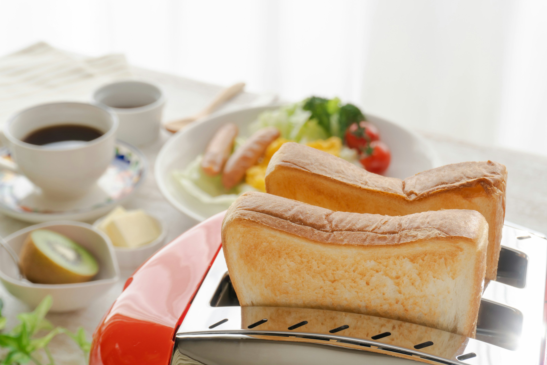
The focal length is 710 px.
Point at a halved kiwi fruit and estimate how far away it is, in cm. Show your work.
Pixel: (56, 259)
Opposite edges: (22, 250), (98, 271)
Size in the image = √((98 - 22)² + (271 - 250)²) = 79 px
Physical size ≈ 5.5 cm
Distance from the camera = focal length × physical size / size in the image = 710 × 5.5 / 79 = 49.4 cm
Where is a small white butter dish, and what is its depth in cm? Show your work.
Pixel: (140, 250)
Opposite edges: (116, 256), (166, 233)
Size in the image = √((166 - 116)² + (256 - 233)²) = 55 px
Physical size ≈ 4.1 cm
Distance from the camera = focal length × physical size / size in the image = 710 × 4.1 / 55 = 52.9 cm
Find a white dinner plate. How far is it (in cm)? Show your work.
Pixel: (204, 129)
Opposite edges: (156, 162), (427, 145)
Size in the image = √((427 - 156)² + (162 - 145)²) = 272 px
Physical size ≈ 25.6 cm
Distance from the camera = focal length × physical size / size in the image = 710 × 25.6 / 272 = 66.8 cm
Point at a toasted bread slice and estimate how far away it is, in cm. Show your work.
Pixel: (358, 260)
Opposite edges: (224, 244), (482, 277)
Size in the image = √((482 - 224)² + (277 - 244)²) = 260 px
Physical size ≈ 13.0 cm
Distance from the camera = focal length × physical size / size in the image = 710 × 13.0 / 260 = 35.5 cm
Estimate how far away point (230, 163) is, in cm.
65.7
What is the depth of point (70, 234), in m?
0.53
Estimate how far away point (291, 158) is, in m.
0.38
